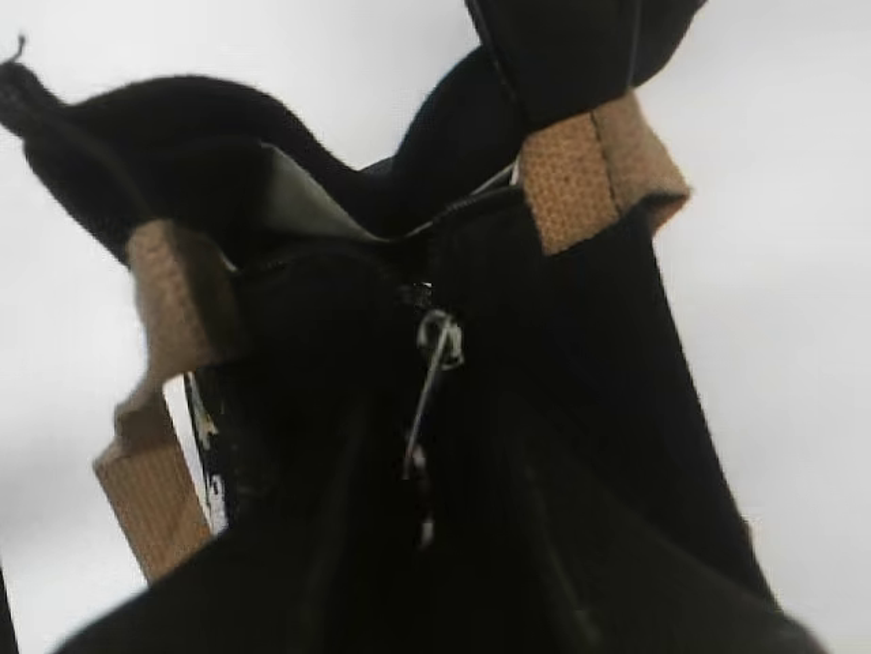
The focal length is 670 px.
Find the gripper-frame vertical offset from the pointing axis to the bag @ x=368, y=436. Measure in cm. 1.2 centimetres up
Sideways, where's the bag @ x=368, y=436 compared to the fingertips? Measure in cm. 1.0 centimetres to the left
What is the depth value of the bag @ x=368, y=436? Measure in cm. Approx. 10.2 centimetres
